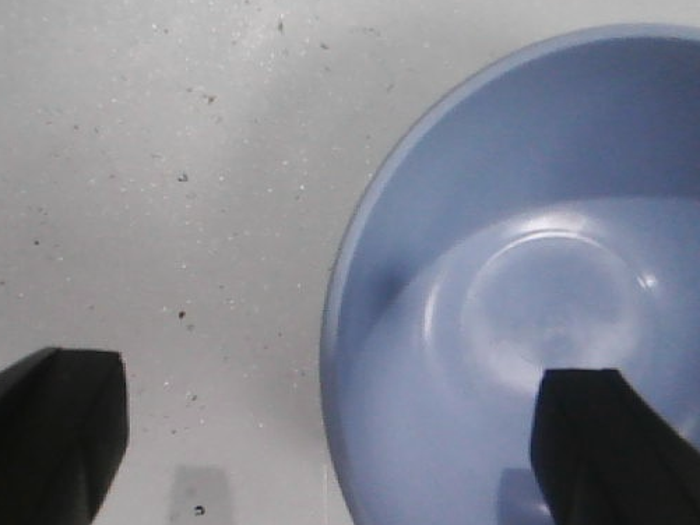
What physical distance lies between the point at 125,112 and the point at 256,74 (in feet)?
0.12

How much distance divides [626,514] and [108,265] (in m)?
0.14

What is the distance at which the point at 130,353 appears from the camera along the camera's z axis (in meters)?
0.18

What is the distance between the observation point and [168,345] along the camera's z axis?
0.18m

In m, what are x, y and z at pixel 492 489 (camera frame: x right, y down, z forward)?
(0.035, 0.056, 0.172)

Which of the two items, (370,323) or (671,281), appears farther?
(671,281)

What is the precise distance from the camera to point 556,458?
97mm

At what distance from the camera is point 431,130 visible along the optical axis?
0.13 meters

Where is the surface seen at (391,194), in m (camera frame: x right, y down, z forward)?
(0.009, -0.014, 0.139)

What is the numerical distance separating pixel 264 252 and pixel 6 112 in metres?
0.08

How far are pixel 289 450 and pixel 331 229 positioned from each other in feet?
0.20

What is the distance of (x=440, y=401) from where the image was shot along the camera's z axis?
0.19 meters

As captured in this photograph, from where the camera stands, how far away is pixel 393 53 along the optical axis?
0.19 metres

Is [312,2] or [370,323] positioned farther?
[312,2]

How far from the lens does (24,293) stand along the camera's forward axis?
180 millimetres

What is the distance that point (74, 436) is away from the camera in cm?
8.4

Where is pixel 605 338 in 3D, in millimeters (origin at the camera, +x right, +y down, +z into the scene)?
(71, 21, 193)

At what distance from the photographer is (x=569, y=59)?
0.14 meters

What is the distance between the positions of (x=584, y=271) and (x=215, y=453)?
112 mm
